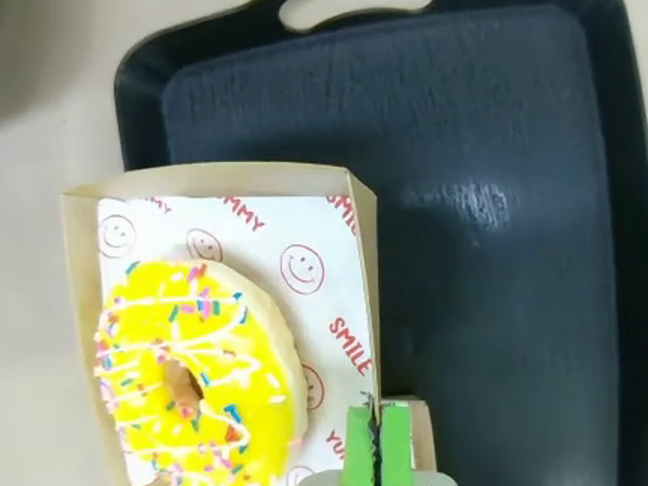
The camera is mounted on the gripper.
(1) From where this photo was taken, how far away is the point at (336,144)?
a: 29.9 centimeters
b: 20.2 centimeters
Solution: a
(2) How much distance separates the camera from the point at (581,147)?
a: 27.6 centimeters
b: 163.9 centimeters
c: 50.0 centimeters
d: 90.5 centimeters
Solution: a
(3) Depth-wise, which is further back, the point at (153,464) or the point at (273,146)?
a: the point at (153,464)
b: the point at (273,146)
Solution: b
